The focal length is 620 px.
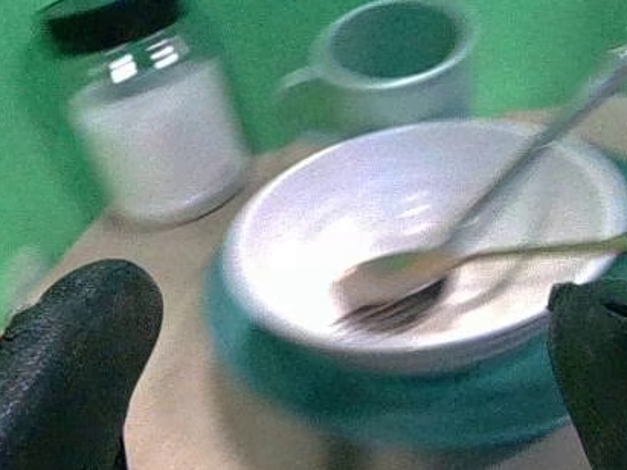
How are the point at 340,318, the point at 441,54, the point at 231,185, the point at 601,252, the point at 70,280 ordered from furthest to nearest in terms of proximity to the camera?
the point at 231,185 → the point at 441,54 → the point at 340,318 → the point at 601,252 → the point at 70,280

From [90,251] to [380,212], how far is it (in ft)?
0.700

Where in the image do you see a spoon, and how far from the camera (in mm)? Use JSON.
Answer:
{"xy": [479, 208], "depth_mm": 289}

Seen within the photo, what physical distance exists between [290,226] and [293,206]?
0.011 meters

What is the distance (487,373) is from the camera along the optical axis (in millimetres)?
243

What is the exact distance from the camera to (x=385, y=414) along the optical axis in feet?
0.754

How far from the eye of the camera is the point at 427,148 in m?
0.309

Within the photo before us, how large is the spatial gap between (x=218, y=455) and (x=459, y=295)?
12.3cm

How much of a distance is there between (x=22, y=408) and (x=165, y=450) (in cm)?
22.4

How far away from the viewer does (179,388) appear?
0.295 metres

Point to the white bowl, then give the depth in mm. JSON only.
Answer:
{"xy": [420, 220], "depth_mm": 306}

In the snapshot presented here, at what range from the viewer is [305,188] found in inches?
11.95

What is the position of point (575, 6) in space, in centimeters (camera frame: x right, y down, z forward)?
(17.3, -15.0, 41.4)

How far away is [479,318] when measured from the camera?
0.249 m

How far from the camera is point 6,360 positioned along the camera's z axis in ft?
0.221

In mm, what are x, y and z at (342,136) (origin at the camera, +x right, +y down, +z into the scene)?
(15, -53, 338)

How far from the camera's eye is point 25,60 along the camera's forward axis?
15.83 inches

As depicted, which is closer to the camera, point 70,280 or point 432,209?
point 70,280

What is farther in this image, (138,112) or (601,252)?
(138,112)
